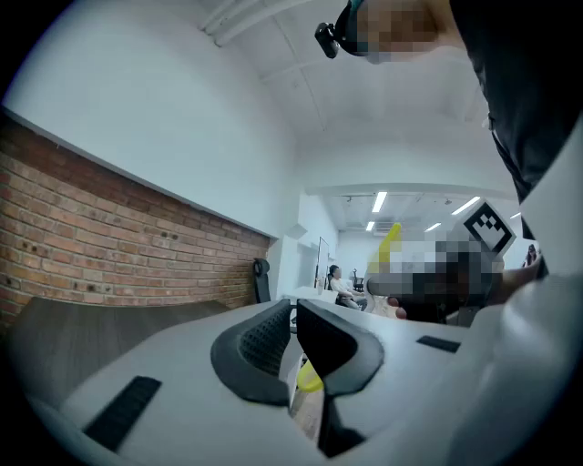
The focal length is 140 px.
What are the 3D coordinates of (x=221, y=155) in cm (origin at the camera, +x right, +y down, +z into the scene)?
(-51.4, -55.2, 84.8)

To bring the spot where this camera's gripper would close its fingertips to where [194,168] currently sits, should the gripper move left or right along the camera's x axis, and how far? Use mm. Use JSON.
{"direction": "left", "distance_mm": 603}

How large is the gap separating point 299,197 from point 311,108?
129.2 cm

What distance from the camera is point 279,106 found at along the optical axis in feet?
4.925

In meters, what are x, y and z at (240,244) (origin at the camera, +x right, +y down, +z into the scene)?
(-0.495, 0.120, 1.247)

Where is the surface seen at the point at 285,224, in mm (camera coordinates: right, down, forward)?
(-93, -89, 1639)

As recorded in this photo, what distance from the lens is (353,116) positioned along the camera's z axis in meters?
1.582

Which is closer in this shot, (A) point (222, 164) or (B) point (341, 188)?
(A) point (222, 164)

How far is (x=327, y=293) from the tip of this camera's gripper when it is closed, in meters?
1.967

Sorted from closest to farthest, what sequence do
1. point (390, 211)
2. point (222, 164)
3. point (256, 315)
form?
point (256, 315)
point (222, 164)
point (390, 211)

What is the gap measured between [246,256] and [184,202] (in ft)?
2.474

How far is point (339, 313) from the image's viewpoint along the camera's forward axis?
0.268ft

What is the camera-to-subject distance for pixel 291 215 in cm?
164.0

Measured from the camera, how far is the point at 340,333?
63 mm

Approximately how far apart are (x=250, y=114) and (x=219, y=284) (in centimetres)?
158.4

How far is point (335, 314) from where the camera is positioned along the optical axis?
8.1 cm

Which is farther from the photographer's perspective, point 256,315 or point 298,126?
point 298,126

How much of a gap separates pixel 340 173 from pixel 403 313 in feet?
5.748

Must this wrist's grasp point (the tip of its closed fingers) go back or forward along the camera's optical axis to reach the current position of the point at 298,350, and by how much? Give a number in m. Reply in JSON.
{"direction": "forward", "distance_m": 0.404}

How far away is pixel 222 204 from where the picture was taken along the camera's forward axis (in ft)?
2.950

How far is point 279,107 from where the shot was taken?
4.926 feet

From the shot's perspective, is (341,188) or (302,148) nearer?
(341,188)

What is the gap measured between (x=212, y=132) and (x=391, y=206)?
4414 millimetres

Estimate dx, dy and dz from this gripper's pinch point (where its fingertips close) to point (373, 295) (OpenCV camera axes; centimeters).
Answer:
(9.9, 3.2, 4.9)

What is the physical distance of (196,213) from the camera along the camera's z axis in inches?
33.06

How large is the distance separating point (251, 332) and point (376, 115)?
2574mm

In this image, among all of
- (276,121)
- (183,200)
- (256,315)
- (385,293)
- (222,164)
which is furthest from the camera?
(276,121)
